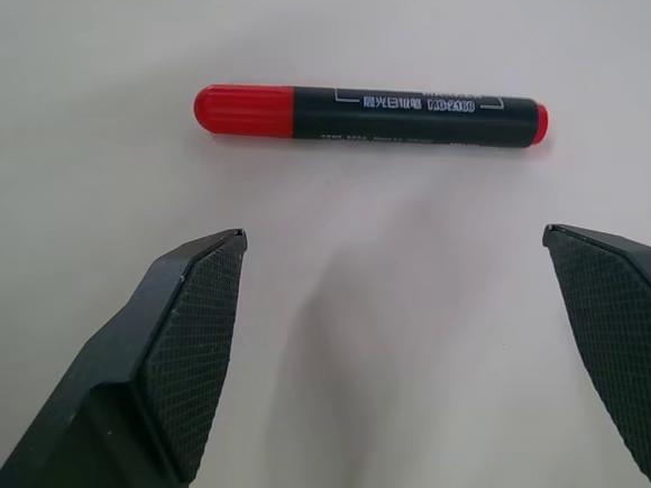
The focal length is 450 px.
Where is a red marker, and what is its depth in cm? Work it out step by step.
Pixel: (368, 116)
Edge pixels: (194, 108), (548, 122)
Size in pixels = sqrt((548 - 194)^2 + (122 - 108)^2) = 354 px
Physical size ≈ 11.9 cm
Depth = focal length * physical size / size in pixels = 450 * 11.9 / 354 = 15.1 cm
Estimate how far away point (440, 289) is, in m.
0.12
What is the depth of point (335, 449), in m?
0.10
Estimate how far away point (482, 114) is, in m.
0.15
